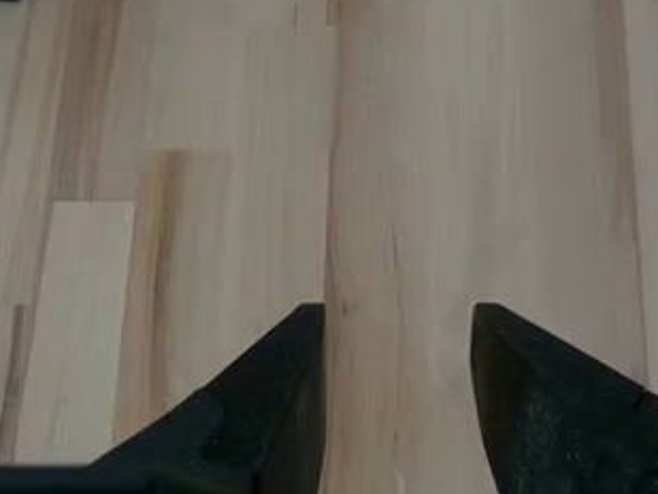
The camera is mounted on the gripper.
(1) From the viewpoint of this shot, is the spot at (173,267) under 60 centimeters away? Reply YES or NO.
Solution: YES
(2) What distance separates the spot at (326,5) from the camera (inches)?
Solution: Approx. 13 inches
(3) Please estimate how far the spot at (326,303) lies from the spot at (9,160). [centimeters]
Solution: Approx. 18 centimeters
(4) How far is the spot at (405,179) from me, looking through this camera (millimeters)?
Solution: Approx. 319 millimeters
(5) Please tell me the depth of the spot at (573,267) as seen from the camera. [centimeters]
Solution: Approx. 30 centimeters
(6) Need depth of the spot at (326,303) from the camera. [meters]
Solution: Approx. 0.31 meters
